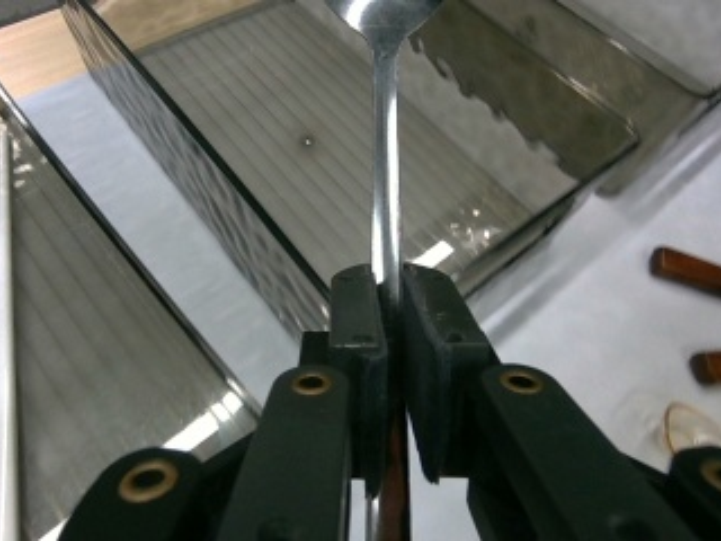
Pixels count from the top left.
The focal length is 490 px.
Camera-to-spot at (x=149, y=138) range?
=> 24.3 cm.
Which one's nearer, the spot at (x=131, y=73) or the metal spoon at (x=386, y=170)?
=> The metal spoon at (x=386, y=170).
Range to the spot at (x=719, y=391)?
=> 23.6 cm.
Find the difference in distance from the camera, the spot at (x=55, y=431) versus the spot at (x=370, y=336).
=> 11.1 cm.
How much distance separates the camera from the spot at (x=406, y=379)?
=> 8.8 cm.
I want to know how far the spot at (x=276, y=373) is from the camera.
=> 21.4 cm.
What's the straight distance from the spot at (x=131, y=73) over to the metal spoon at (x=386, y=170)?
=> 16.0 cm.
